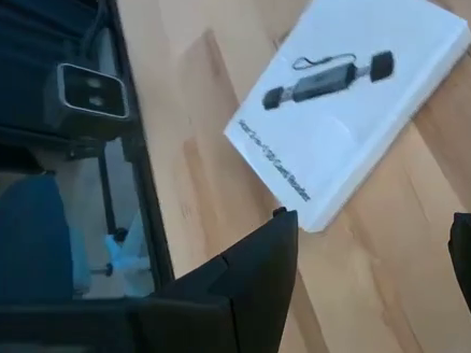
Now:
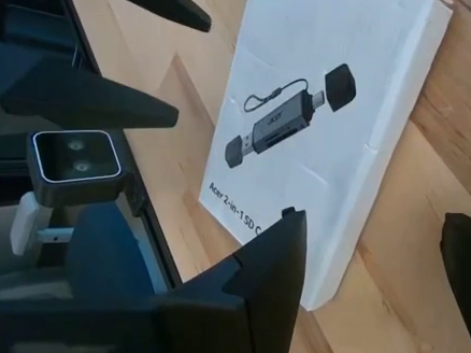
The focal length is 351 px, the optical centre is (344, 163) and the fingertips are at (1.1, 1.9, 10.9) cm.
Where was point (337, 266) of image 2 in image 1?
[333, 205]
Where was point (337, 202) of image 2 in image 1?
[352, 151]
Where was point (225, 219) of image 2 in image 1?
[246, 150]
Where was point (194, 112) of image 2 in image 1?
[215, 74]
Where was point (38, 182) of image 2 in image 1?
[54, 102]
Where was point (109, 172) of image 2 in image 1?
[117, 113]
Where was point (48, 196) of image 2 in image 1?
[60, 118]
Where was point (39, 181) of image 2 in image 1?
[56, 101]
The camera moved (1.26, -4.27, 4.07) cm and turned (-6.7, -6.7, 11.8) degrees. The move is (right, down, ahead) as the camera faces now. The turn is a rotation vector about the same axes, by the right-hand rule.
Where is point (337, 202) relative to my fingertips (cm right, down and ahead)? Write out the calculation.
In image 1: (352, 151)
Lens distortion: small
Without the rotation = (352, 151) rotated by (6.7, 6.7, -11.8) degrees = (386, 104)
Disparity in y = 104 - 202 = -98 px
Pixels from centre = 104 - 163 = -59 px
Depth = (focal length * move down - pixels from centre * move ahead) / disparity = (351 * (-4.27) - (-59) * 4.07) / (-98) = (-1498.77 - (-240.13)) / (-98) = -1258.64 / (-98) = 12.8 cm
Right of the camera = (x - centre x) * depth / focal length = (337 - 344) * 12.8 / 351 = -0.3 cm
Down from the camera = (y - centre y) * depth / focal length = (202 - 163) * 12.8 / 351 = 1.4 cm
From the fingertips = (right, down, depth) - fingertips = (-0.3, 1.4, 12.8) - (1.1, 1.9, 10.9) = (-1.4, -0.5, 1.9) cm
Between the fingers? no
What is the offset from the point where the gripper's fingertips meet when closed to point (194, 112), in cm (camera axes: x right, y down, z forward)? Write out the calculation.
In image 1: (215, 74)
Lens distortion: small
Without the rotation = (215, 74) rotated by (6.7, 6.7, -11.8) degrees = (237, 58)
Disparity in y = 58 - 112 = -54 px
Pixels from centre = 58 - 163 = -105 px
Depth = (focal length * move down - pixels from centre * move ahead) / disparity = (351 * (-4.27) - (-105) * 4.07) / (-54) = (-1498.77 - (-427.35)) / (-54) = -1071.42 / (-54) = 19.8 cm
Right of the camera = (x - centre x) * depth / focal length = (194 - 344) * 19.8 / 351 = -8.5 cm
Down from the camera = (y - centre y) * depth / focal length = (112 - 163) * 19.8 / 351 = -2.9 cm
From the fingertips = (right, down, depth) - fingertips = (-8.5, -2.9, 19.8) - (1.1, 1.9, 10.9) = (-9.6, -4.8, 8.9) cm
Between the fingers? no
